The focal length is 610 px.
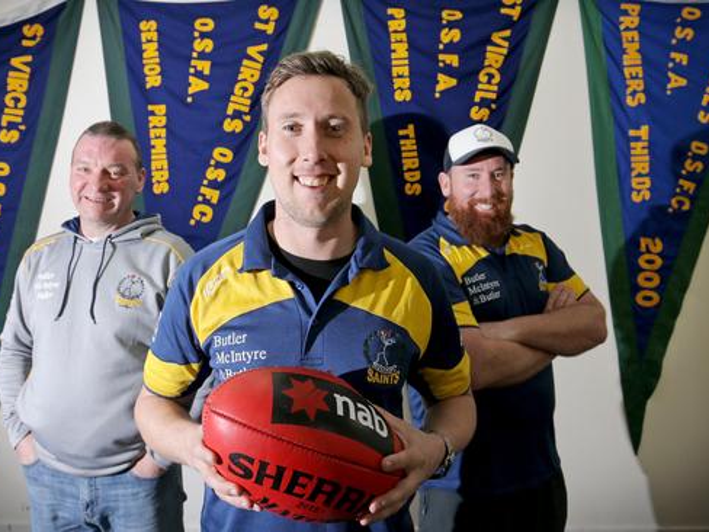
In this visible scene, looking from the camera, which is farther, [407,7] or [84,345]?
[407,7]

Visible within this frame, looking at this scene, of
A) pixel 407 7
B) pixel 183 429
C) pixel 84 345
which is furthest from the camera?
pixel 407 7

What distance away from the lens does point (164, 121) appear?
85.6 inches

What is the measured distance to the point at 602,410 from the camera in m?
2.26

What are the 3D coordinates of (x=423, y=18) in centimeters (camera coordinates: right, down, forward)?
(24, -87, 216)

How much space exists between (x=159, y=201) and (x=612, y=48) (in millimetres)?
1699

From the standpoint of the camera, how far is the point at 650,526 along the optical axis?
2.29 meters

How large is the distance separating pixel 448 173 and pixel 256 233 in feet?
2.85

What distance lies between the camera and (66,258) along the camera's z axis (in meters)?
1.56

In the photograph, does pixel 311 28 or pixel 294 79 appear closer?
pixel 294 79

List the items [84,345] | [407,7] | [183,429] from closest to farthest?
[183,429]
[84,345]
[407,7]

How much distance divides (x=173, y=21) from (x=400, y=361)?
1753 millimetres

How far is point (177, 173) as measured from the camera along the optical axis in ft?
7.15

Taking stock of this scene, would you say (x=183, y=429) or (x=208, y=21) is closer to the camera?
(x=183, y=429)

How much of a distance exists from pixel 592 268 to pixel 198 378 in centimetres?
166

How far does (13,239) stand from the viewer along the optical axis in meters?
2.24

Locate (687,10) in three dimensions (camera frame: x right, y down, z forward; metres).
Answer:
(1.16, -0.89, 2.17)

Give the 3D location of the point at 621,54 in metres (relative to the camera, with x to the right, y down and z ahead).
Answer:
(0.94, -0.74, 2.18)

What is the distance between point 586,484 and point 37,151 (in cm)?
237

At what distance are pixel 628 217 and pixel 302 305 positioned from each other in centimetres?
168

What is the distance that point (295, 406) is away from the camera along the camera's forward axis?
2.55 ft

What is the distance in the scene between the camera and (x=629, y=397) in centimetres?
224

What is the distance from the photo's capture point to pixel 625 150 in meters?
2.20
